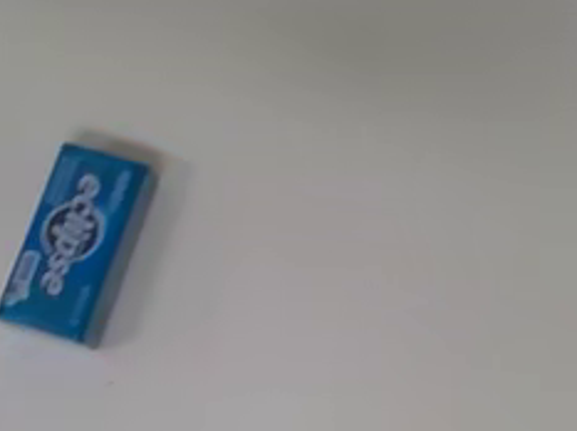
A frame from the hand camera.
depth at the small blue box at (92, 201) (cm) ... 38.9
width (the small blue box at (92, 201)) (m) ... 0.041
